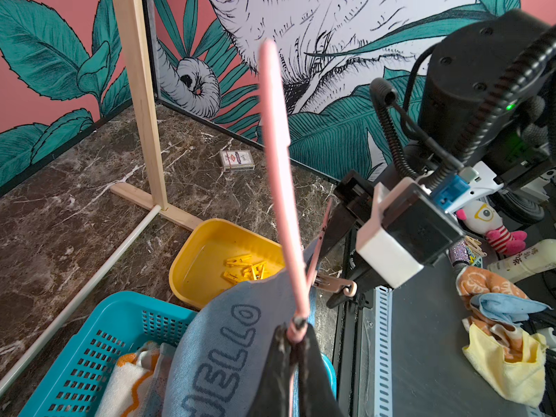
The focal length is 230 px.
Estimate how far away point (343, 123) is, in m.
0.693
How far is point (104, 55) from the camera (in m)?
0.587
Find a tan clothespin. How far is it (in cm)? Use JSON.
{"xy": [335, 285], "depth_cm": 21.4}
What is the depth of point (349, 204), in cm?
20.2
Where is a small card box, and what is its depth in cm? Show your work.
Position in the image: (238, 160)
Endpoints: (221, 160), (252, 159)
Apparent size = sqrt((252 - 221)^2 + (160 - 159)^2) = 31 px
True size ≈ 8.8 cm
Distance from the camera = focal length * true size / apparent size = 230 * 8.8 / 31 = 65.3 cm
